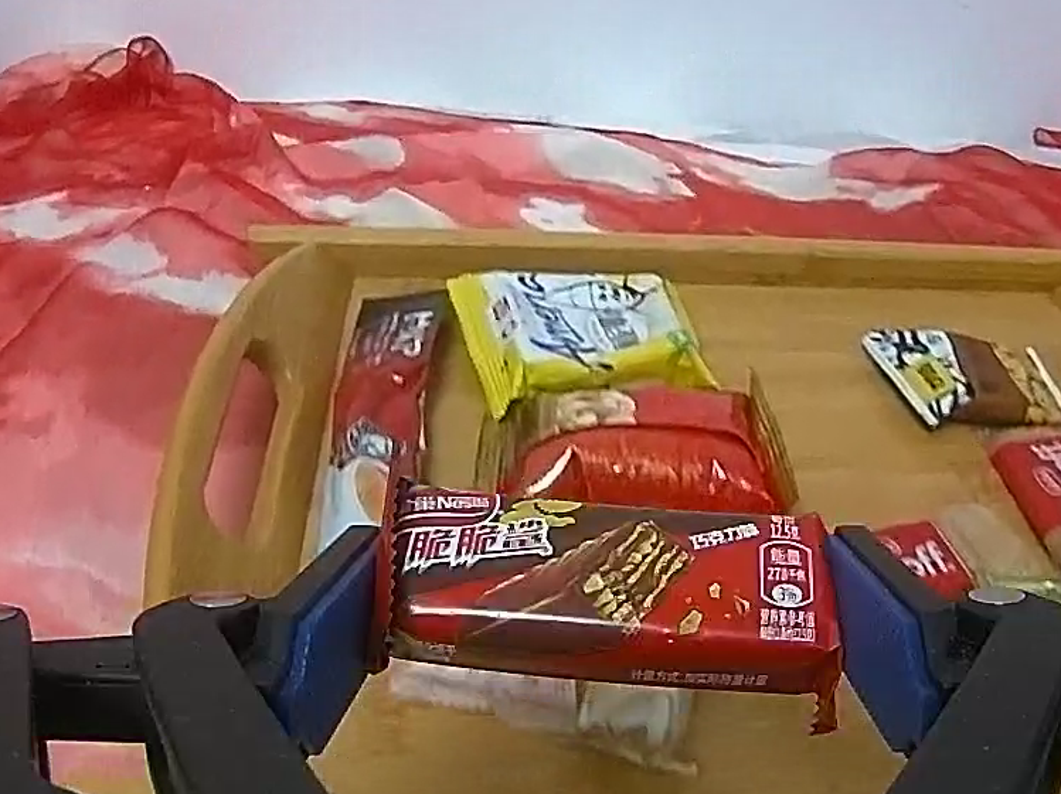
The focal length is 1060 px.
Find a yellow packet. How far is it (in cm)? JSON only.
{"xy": [575, 336], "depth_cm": 36.1}
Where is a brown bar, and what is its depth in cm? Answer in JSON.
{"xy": [962, 381], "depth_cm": 35.5}
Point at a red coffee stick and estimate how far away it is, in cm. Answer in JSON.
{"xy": [381, 421], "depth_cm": 31.5}
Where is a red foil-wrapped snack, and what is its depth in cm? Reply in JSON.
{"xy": [643, 463], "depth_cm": 28.7}
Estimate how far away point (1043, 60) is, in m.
0.658
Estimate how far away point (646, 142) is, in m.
0.577
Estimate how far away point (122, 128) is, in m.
0.554
